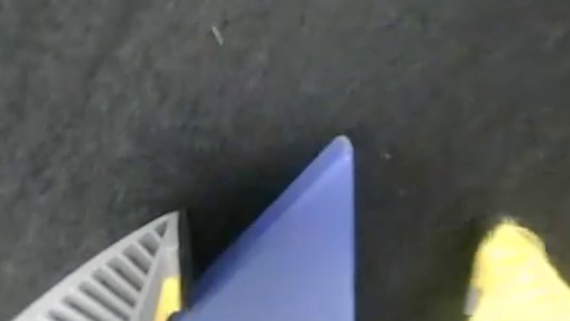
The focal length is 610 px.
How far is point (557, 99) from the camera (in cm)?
11.0
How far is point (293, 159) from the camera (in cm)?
11.2
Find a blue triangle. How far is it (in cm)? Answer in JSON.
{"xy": [293, 293], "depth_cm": 11.2}
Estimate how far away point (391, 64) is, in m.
0.107
